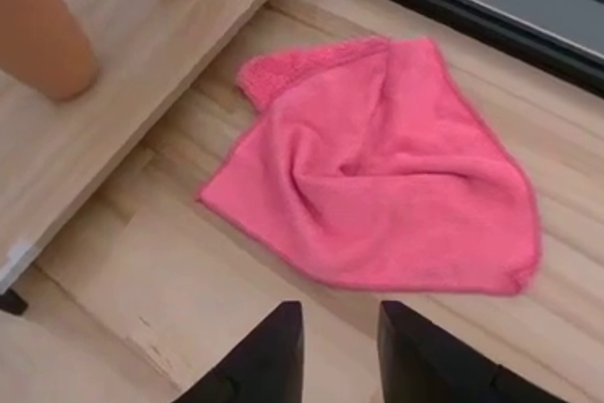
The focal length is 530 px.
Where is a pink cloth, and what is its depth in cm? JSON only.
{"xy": [369, 179], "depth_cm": 40.4}
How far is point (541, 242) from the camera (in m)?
0.396
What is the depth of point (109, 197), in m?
0.457
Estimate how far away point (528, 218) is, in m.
0.396
